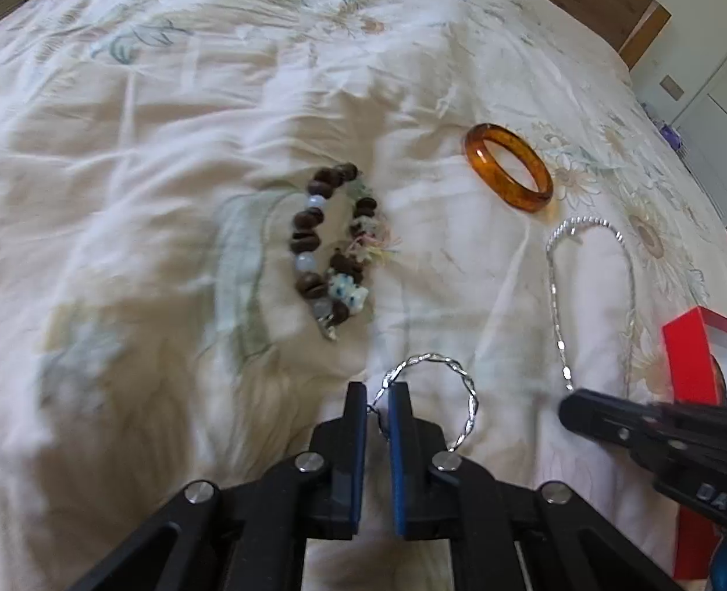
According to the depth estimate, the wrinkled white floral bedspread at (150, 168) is 126 mm from the camera.
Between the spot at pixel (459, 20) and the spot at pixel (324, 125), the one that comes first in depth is the spot at pixel (324, 125).
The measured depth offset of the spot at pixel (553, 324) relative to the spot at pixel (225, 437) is 70 mm.
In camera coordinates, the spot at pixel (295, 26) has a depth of 244 mm.
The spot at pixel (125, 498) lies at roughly 77 mm from the camera.
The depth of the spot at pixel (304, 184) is 142 mm.
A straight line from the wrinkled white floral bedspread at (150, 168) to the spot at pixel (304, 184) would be 69 mm long.
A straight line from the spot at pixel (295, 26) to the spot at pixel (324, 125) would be 179 mm long.
